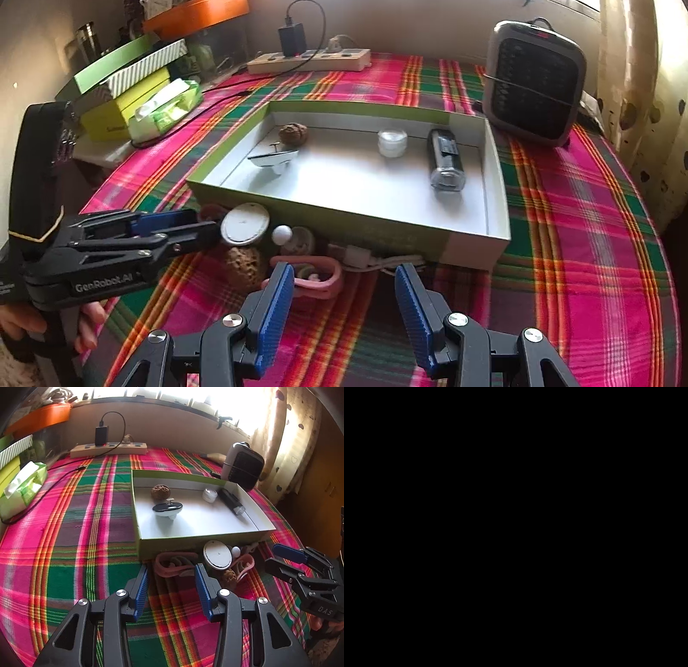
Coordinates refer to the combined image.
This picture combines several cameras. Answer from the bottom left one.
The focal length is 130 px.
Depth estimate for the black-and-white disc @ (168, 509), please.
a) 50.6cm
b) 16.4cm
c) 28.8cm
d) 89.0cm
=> b
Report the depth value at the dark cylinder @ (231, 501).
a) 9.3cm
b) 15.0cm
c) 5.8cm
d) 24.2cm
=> d
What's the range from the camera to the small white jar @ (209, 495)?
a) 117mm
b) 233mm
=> b
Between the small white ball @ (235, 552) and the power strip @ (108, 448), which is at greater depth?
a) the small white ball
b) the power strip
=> b
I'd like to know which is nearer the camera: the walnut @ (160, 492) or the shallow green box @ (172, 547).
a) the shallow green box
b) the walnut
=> a
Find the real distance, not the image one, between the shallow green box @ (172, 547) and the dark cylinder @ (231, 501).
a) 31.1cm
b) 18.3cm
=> b
